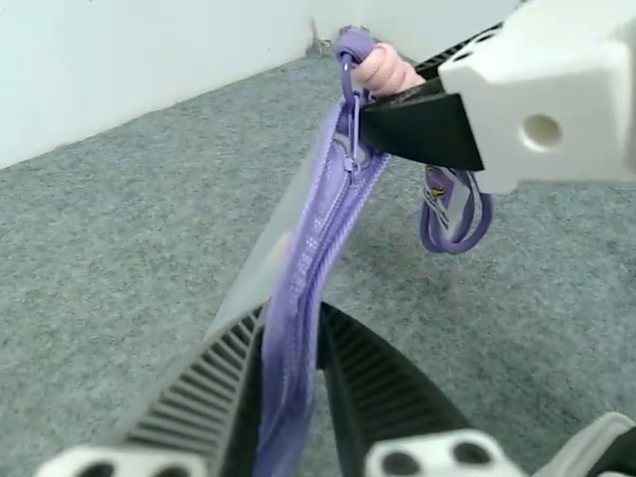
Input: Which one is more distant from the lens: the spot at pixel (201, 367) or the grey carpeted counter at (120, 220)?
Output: grey carpeted counter at (120, 220)
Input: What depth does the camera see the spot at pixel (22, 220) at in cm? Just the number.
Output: 38.2
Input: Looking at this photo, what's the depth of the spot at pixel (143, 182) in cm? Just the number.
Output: 42.8
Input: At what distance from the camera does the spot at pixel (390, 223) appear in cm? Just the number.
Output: 41.4
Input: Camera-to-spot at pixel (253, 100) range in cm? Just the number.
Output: 54.8
